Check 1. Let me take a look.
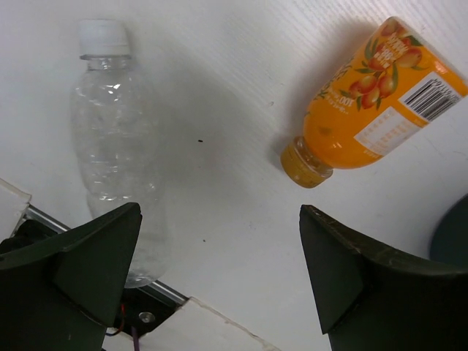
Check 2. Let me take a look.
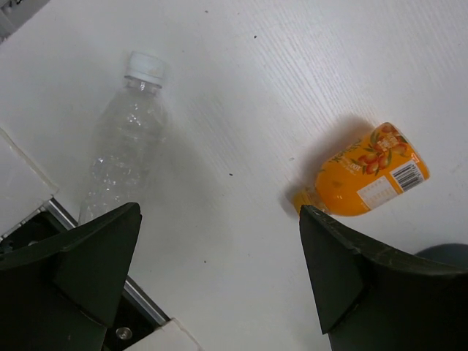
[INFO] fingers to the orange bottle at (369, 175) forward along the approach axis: 3.1in.
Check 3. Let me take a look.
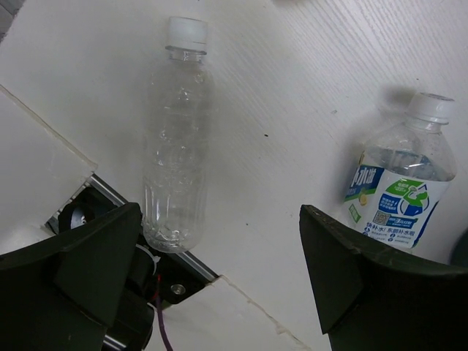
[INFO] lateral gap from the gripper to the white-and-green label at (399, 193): 5.7in right.
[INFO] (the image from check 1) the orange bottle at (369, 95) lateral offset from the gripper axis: 3.4in right.
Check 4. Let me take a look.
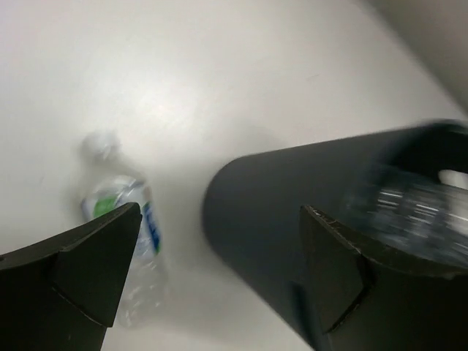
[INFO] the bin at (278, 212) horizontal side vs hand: Right.
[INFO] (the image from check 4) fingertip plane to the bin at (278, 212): 1.5in.
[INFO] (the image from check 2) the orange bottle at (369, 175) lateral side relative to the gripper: Right.
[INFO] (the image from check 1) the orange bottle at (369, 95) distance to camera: 6.4in.
